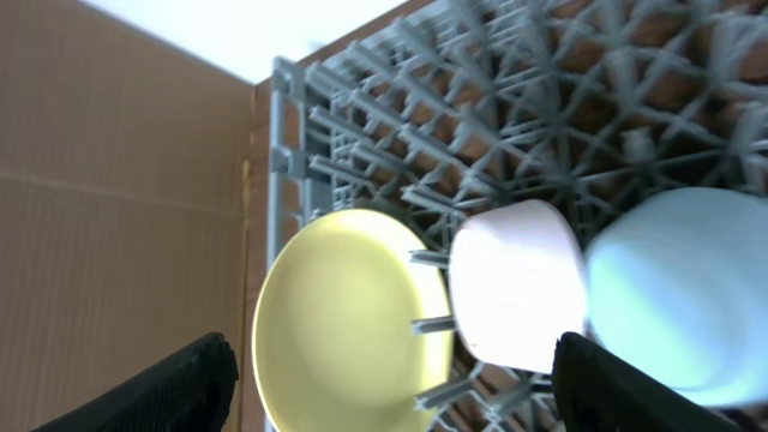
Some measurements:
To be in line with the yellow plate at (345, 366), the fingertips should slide 3.2 cm left.
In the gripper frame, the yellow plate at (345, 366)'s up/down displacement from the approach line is 16.2 cm down.
